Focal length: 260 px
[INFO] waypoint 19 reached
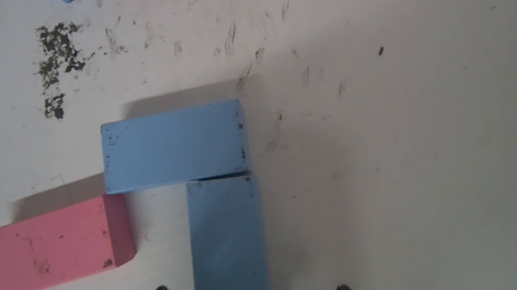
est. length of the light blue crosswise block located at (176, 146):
61 mm
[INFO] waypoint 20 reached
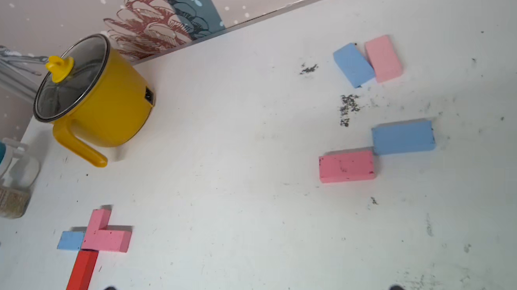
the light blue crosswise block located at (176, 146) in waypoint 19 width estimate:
28 mm
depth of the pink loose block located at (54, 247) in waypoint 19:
110 mm
